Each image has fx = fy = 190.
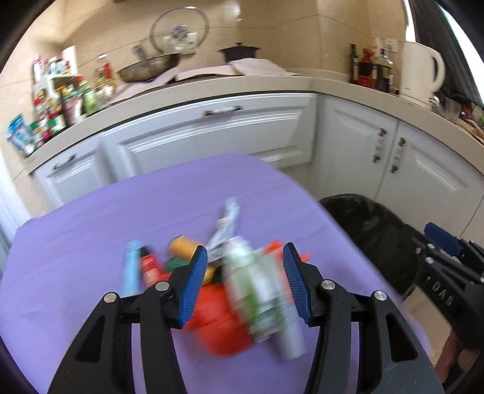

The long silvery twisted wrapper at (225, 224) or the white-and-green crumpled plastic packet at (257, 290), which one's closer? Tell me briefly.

the white-and-green crumpled plastic packet

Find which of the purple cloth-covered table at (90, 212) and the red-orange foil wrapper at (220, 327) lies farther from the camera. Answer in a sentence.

I think the purple cloth-covered table.

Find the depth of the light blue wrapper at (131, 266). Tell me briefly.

Maybe 17.9 cm.

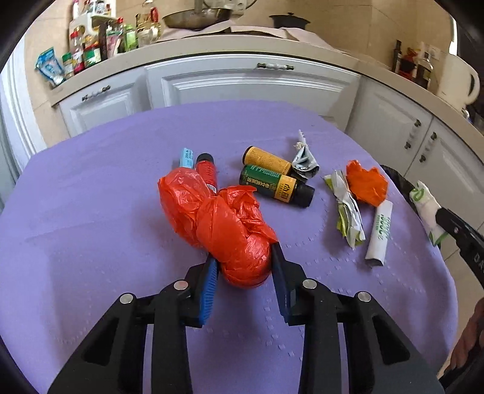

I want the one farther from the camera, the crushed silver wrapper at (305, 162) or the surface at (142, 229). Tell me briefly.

Probably the crushed silver wrapper at (305, 162).

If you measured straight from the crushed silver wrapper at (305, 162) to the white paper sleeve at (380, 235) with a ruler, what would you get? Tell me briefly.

About 10.1 cm apart.

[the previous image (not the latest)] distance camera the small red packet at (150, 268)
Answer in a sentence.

The depth is 17.2 cm.

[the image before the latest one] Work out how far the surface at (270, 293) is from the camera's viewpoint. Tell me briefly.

Estimated at 13.0 cm.

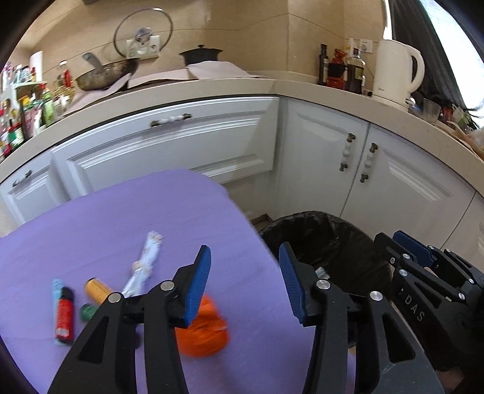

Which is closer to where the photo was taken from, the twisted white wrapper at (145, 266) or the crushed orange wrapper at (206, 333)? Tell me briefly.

The crushed orange wrapper, it seems.

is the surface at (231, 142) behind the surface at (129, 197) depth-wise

Yes.

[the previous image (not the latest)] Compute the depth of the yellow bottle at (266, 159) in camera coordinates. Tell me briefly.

Depth: 18.2 cm.

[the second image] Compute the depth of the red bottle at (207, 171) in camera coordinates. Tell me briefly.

Depth: 16.7 cm.

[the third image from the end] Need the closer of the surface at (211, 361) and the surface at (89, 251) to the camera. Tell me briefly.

Going with the surface at (211, 361).

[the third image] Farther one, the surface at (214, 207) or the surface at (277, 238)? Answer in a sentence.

The surface at (277, 238), it's more distant.

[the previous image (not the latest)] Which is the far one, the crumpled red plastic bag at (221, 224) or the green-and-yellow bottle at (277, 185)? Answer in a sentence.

That would be the green-and-yellow bottle.

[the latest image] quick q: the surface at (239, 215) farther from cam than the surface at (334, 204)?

No.

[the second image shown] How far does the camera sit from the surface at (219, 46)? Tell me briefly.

Somewhere near 39.8 cm.

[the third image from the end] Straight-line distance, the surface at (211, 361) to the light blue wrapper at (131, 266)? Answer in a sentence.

It comes to 13.7 cm.

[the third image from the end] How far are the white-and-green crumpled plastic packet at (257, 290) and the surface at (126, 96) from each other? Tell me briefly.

Around 68.9 cm, point to point.

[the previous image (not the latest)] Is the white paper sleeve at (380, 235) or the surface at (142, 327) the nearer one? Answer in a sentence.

It looks like the surface at (142, 327) is nearer.

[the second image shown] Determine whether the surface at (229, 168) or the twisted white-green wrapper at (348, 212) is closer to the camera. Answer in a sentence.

The twisted white-green wrapper at (348, 212) is closer to the camera.

